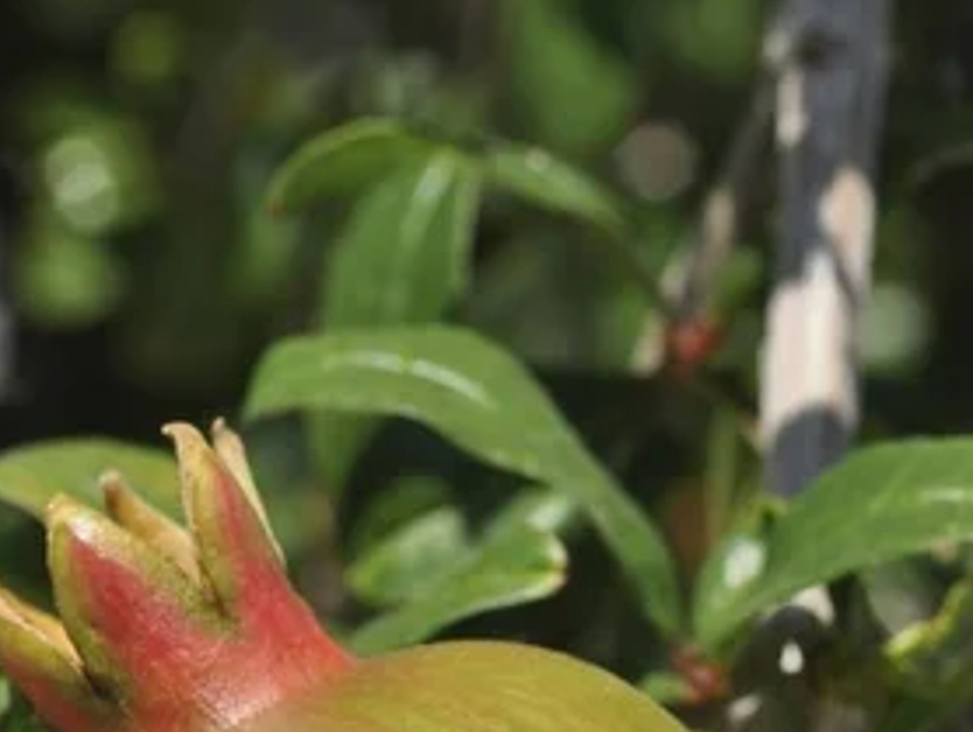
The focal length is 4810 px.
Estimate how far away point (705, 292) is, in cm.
62.7
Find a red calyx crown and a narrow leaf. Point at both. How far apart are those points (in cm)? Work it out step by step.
Red calyx crown: pixel (159, 614), depth ≈ 44.6 cm
Narrow leaf: pixel (474, 425), depth ≈ 52.6 cm
Difference across the image ≈ 3.9 cm
Depth difference = 52.6 - 44.6 = 8.0 cm
Total distance = √(difference across the image² + depth difference²) = √(3.9² + 8.0²) = 8.9 cm
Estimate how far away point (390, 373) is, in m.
0.531
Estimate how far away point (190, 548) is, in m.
0.452
